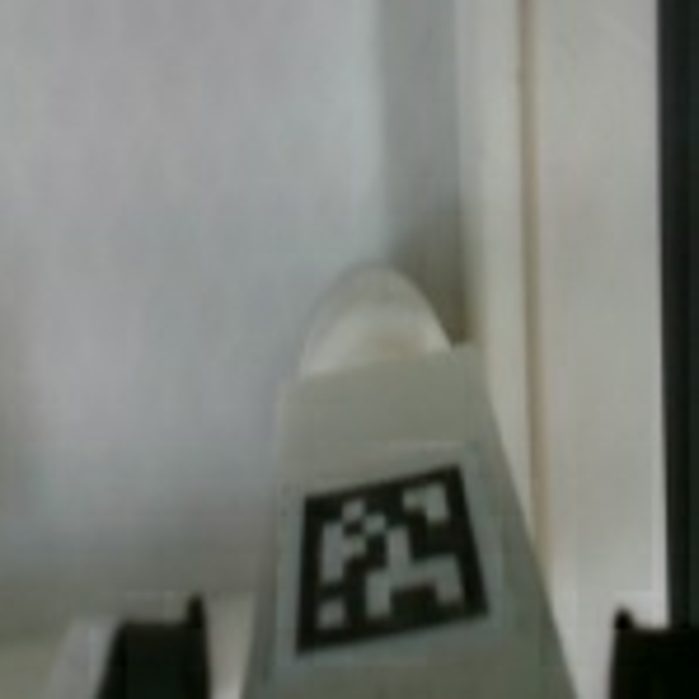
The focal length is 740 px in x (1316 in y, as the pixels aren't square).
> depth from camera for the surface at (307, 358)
5.4 in or so.
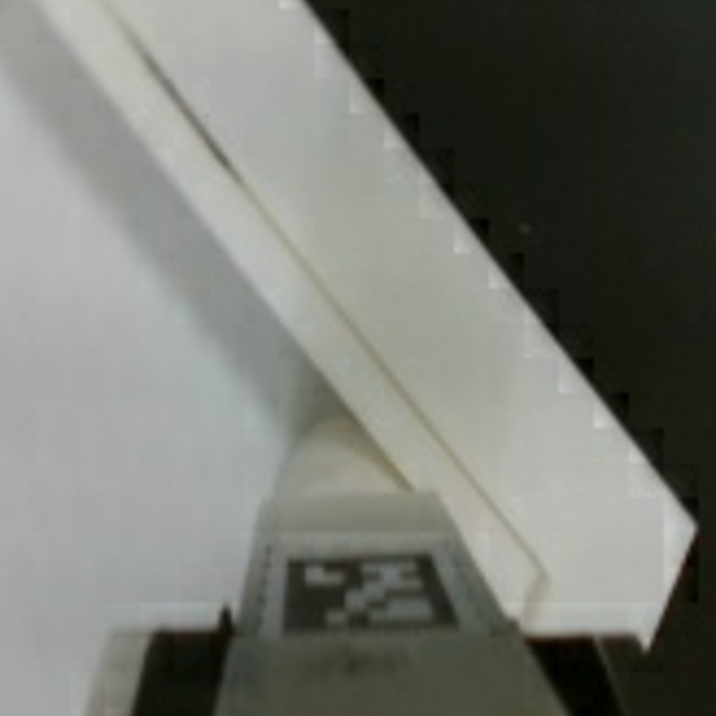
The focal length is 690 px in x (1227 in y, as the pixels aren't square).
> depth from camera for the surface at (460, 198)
6.0 in or so.
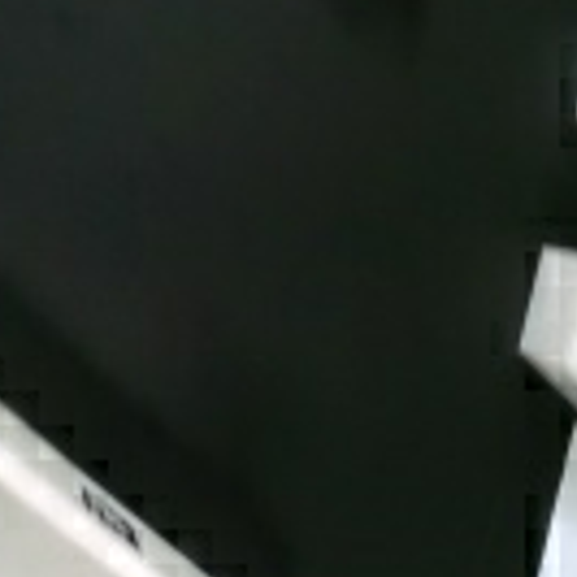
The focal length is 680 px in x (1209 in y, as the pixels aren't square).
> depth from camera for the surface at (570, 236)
13.0 in or so.
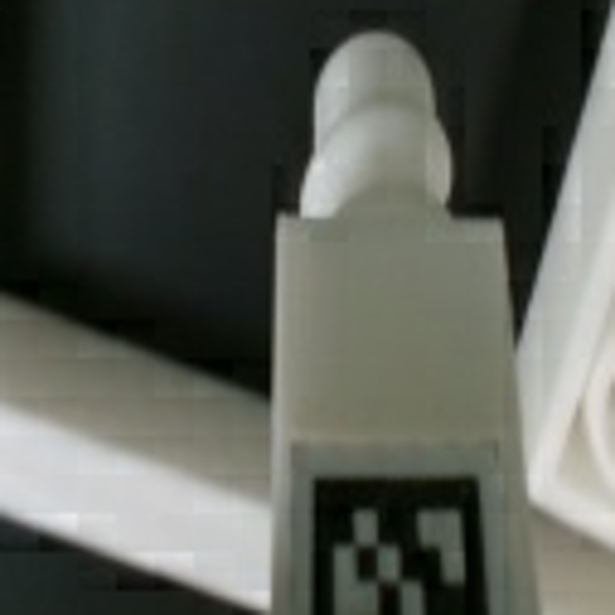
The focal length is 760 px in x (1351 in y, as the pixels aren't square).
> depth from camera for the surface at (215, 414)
8.9 in or so.
